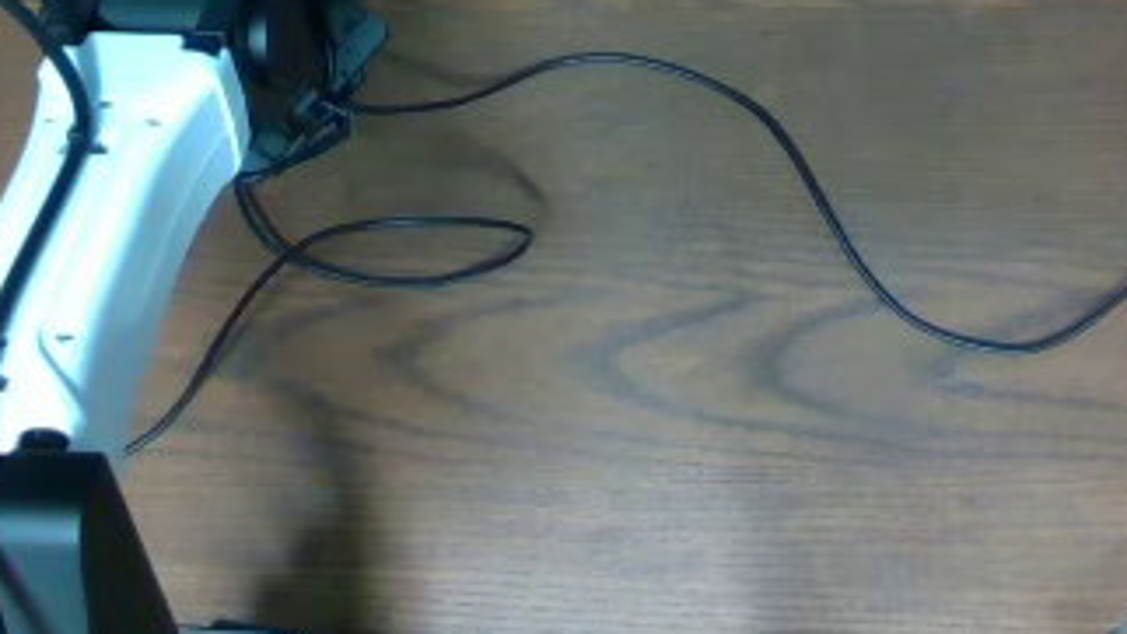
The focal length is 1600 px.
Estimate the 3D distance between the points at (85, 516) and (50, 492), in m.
0.012
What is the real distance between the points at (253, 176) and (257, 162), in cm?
0.7
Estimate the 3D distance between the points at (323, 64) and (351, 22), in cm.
3.7
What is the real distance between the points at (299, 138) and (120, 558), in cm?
34.6
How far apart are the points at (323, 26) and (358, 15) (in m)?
0.017
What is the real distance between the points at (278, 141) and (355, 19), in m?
0.069
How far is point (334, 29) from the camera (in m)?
0.768
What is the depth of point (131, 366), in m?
0.501
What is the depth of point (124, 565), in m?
0.445
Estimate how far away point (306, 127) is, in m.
0.766
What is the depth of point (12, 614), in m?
0.424
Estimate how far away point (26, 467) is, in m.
0.426
